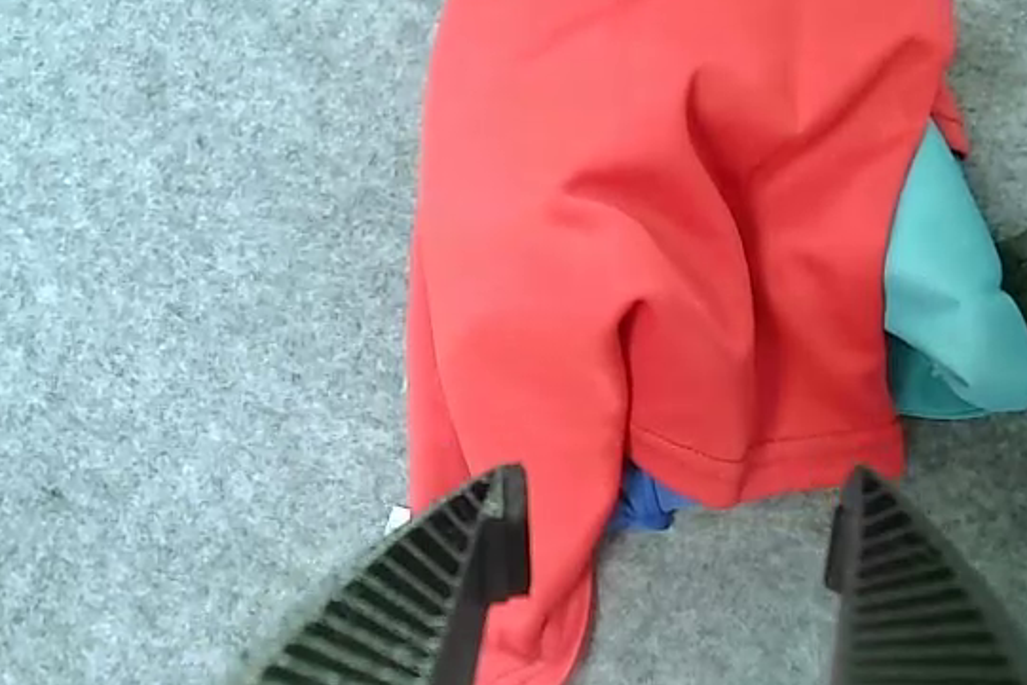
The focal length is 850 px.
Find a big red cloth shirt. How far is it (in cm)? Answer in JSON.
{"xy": [676, 171], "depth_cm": 21.2}
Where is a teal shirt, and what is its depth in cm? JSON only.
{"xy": [952, 306], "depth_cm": 22.8}
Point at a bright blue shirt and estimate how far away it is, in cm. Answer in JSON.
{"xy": [648, 499], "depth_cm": 26.9}
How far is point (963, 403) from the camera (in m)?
0.252
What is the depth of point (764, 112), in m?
0.219
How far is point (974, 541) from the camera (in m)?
0.270
